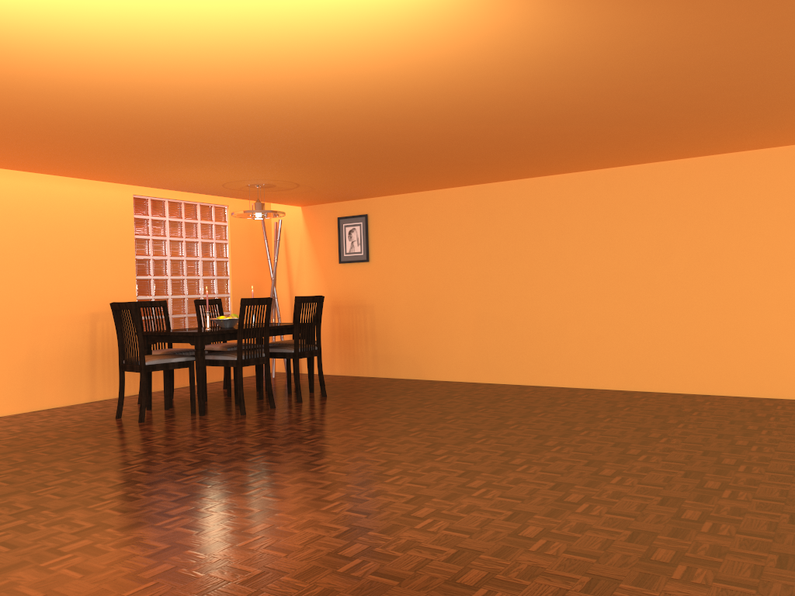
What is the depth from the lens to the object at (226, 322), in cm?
534.0
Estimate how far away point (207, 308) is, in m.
5.055
